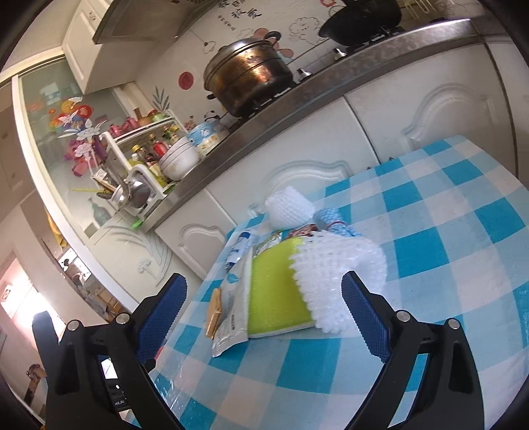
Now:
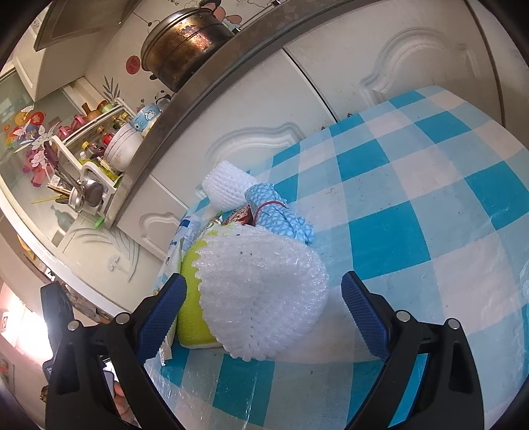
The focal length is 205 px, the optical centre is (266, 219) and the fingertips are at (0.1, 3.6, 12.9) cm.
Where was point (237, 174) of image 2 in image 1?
[300, 198]
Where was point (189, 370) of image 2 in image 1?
[249, 358]
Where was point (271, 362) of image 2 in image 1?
[339, 338]
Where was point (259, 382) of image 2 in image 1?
[328, 357]
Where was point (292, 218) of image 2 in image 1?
[356, 234]
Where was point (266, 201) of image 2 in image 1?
[335, 220]
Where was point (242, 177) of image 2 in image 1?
[303, 201]
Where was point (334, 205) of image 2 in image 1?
[381, 228]
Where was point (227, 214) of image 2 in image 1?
[287, 231]
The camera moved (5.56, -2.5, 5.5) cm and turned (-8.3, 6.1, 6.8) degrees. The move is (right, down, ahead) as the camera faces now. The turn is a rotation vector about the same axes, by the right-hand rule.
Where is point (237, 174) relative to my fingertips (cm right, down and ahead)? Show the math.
Same point in image 1: (300, 198)
Lens distortion: small
Without the rotation = (300, 198) rotated by (8.3, -6.1, -6.8) degrees = (274, 165)
Disparity in x = 274 - 237 = 37 px
Pixels from centre = 274 - 266 = 8 px
Depth = (focal length * move right - pixels from centre * move ahead) / disparity = (205 * 5.56 - 8 * 5.5) / 37 = (1139.8 - 44) / 37 = 1095.8 / 37 = 29.6 cm
Right of the camera ~ -4.3 cm
Down from the camera ~ -6.7 cm
Offset = (right, down, depth) - fingertips = (-4.3, -6.7, 29.6) - (0.1, 3.6, 12.9) = (-4.4, -10.3, 16.7) cm
Would closing now pinch that exact spot? no
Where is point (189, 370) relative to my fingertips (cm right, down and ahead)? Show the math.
Same point in image 1: (249, 358)
Lens distortion: too large to triangulate
Depth ~ 15.6 cm
Right of the camera ~ -7.9 cm
Down from the camera ~ 15.6 cm
Offset = (right, down, depth) - fingertips = (-7.9, 15.6, 15.6) - (0.1, 3.6, 12.9) = (-8.0, 12.0, 2.7) cm
Would closing now pinch that exact spot? no
